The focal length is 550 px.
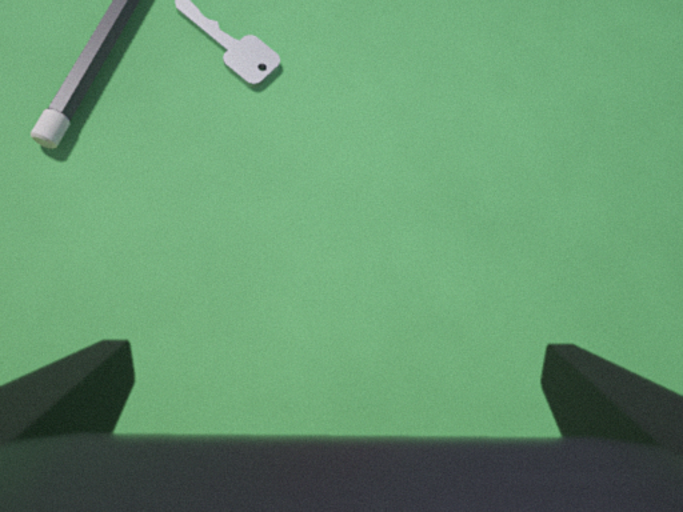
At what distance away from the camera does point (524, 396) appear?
0.701 ft

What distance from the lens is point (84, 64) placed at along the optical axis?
0.209 m

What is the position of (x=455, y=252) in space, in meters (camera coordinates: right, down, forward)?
(0.047, -0.001, 0.226)

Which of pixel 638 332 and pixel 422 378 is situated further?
pixel 638 332

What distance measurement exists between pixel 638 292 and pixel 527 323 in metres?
0.056

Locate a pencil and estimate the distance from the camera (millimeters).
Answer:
(82,74), 207 millimeters

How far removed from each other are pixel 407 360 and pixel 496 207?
79mm

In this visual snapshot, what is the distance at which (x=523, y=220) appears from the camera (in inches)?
9.29

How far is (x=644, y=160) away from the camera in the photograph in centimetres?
25.8

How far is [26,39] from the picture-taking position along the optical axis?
0.217m

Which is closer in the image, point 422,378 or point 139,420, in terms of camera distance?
point 139,420

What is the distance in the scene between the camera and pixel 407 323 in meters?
0.213

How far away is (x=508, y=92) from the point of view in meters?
0.254

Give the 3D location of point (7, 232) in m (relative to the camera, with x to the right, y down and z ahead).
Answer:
(-0.119, -0.008, 0.195)

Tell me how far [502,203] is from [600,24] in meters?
0.120

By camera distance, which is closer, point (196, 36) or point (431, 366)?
point (431, 366)

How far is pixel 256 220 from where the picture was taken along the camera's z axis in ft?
0.700

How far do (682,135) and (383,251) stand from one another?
16.7 cm

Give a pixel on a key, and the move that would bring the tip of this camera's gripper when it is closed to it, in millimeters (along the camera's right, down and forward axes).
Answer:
(236, 51), offset (-43, -107, 118)
